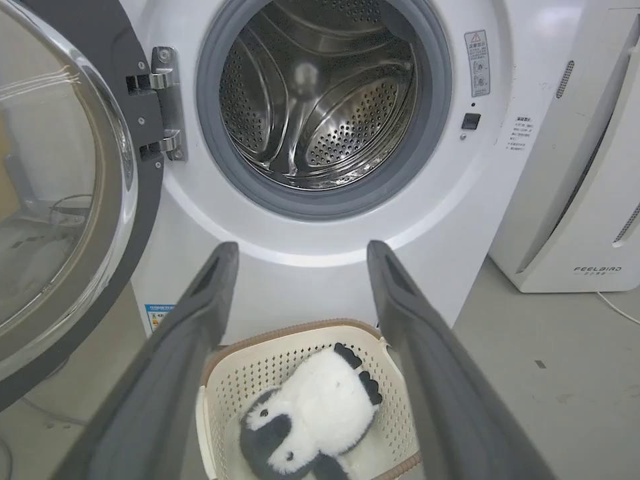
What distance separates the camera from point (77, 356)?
0.623 m

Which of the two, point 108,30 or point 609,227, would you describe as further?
point 609,227

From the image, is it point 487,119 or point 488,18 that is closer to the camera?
point 488,18

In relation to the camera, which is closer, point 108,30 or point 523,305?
point 108,30

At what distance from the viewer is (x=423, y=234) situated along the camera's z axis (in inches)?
20.97

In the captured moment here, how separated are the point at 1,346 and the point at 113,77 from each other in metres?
0.260

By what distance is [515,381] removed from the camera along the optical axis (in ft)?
2.208

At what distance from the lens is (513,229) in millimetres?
915

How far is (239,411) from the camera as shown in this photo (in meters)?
0.528

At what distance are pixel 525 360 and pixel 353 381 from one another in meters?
0.455

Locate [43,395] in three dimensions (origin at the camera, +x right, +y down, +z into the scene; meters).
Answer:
(-0.494, 0.278, 0.549)

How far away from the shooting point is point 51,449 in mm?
481

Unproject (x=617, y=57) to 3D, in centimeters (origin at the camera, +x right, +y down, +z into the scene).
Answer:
(56.5, -34.7, 59.4)

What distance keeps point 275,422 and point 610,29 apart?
0.925m

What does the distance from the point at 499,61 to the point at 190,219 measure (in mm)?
472

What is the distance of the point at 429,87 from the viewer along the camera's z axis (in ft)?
1.412

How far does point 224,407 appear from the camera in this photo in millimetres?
506

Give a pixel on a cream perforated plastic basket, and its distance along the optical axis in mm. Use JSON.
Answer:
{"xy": [219, 373], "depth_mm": 482}

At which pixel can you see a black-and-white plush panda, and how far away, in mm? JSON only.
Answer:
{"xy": [312, 414], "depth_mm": 463}
